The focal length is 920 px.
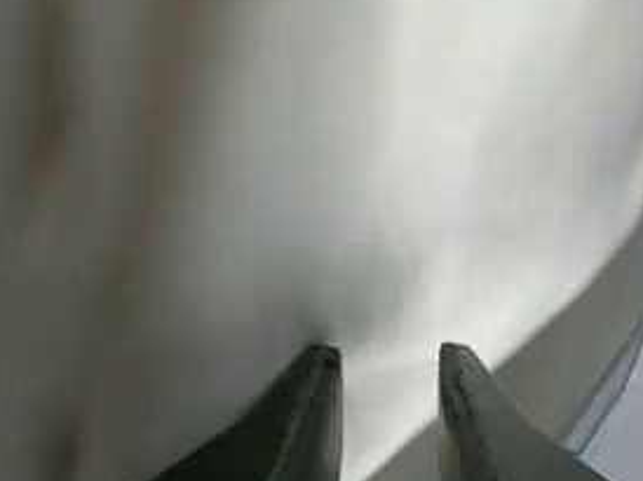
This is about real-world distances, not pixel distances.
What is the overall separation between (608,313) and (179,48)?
508 mm

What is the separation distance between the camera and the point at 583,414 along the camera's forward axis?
2.214ft

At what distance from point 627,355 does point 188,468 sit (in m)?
0.744

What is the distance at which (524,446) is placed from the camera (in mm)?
99

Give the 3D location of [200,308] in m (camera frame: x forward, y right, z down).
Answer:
(0.122, -0.016, 0.009)

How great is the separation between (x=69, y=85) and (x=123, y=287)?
27 millimetres

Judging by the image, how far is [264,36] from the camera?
113mm

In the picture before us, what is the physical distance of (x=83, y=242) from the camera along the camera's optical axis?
0.336ft

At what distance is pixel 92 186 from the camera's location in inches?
3.96

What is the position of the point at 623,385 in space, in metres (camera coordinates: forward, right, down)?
(0.865, 0.291, 0.140)

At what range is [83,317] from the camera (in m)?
0.106

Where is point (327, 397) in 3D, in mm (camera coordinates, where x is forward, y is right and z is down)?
(122, 1, 21)

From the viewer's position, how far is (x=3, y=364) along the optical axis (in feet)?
0.328

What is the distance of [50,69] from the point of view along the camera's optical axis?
89mm

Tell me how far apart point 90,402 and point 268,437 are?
0.024 metres

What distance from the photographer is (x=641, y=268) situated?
620 mm
